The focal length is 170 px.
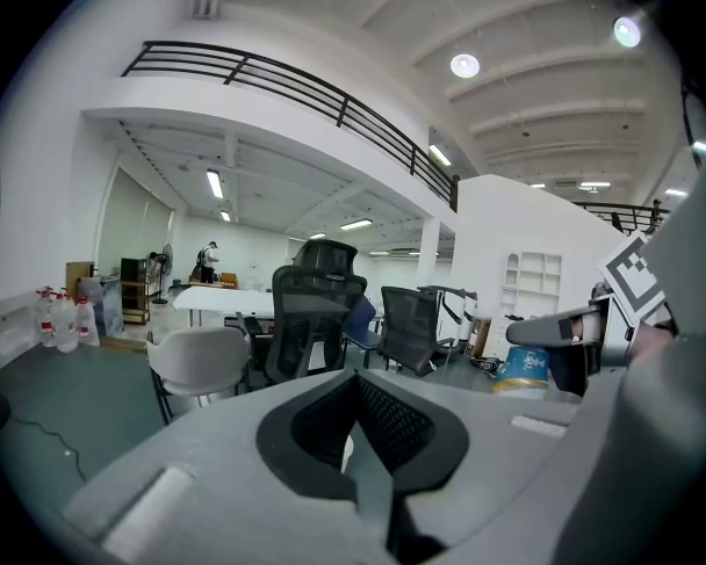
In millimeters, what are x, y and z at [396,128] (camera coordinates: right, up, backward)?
(740, 2645, -2387)

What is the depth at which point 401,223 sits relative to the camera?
4336 millimetres

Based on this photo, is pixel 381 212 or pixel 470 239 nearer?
pixel 470 239

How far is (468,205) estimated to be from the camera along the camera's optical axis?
330.5 centimetres

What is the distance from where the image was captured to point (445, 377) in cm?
180.6

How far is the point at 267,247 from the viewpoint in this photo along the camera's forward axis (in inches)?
206.35

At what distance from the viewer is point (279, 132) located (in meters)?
1.403

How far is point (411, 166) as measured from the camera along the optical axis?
108.91 inches

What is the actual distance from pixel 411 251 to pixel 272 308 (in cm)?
494.8

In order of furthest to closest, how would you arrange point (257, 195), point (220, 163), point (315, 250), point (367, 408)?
point (257, 195) → point (220, 163) → point (315, 250) → point (367, 408)

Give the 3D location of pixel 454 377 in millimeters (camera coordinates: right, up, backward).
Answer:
(1244, -1166, -1813)

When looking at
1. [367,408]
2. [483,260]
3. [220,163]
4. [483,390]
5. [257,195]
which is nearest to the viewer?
[367,408]

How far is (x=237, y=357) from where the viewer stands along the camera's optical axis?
620 millimetres

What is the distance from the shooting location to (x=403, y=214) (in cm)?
384.1

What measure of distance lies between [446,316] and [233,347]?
8.339 ft

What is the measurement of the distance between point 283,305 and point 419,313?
877 mm

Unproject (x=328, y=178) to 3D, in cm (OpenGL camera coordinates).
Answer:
(-42.6, 178.8, -273.2)

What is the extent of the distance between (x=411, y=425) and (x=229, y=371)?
2.651 ft

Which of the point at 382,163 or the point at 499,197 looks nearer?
the point at 382,163

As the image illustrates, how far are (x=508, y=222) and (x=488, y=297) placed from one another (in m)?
1.503

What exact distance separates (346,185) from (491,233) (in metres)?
2.920

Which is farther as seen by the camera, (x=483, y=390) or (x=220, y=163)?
(x=220, y=163)

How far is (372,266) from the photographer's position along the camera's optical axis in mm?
5893
